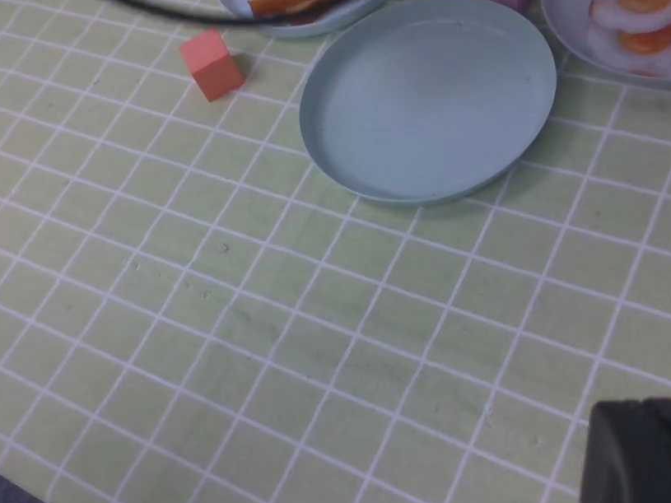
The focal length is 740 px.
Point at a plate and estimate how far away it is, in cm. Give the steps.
Location: (426, 105)
Opposite edges: (342, 184), (515, 11)
Size in pixels = √((515 − 342)² + (184 − 11)²) = 245 px
Actual size ≈ 18.1 cm
Depth = focal length × actual size ÷ size in pixels = 740 × 18.1 ÷ 245 = 54.7 cm
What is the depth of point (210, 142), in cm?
60.0
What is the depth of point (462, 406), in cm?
44.8
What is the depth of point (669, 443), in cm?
9.6
